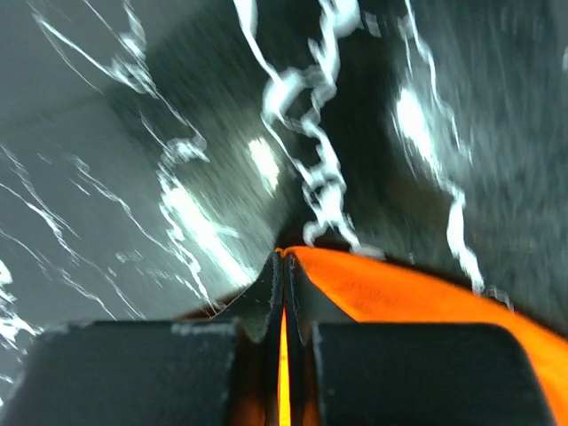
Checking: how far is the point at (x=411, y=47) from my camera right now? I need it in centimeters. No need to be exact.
10 cm
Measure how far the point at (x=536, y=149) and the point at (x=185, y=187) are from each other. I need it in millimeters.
127 mm
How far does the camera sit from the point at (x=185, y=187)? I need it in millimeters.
142 mm
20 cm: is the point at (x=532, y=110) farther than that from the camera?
no
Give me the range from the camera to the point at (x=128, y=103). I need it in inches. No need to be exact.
5 in
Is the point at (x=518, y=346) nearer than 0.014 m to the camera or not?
no
